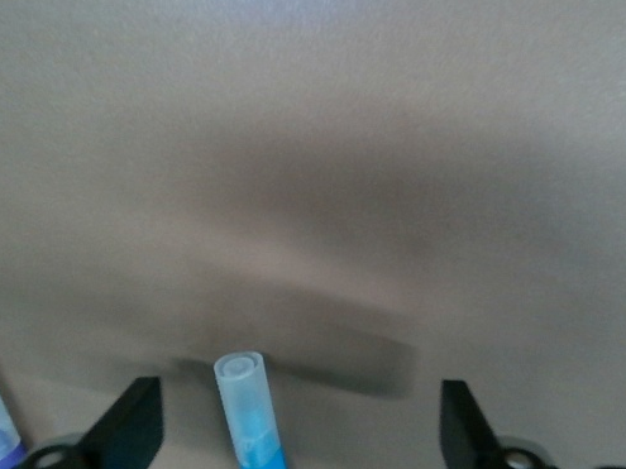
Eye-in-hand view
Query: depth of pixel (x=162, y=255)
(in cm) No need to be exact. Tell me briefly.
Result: In this image, the depth of pixel (x=162, y=255) is roughly 15 centimetres.
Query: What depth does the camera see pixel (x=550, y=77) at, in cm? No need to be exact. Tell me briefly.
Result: Measured from the camera, pixel (x=550, y=77) is 13 centimetres away.
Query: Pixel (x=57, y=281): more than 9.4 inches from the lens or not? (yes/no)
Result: no
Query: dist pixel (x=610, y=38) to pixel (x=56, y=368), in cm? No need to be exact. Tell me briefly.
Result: distance from pixel (x=610, y=38) to pixel (x=56, y=368) is roughly 19 centimetres
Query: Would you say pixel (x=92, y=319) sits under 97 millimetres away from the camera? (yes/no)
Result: no
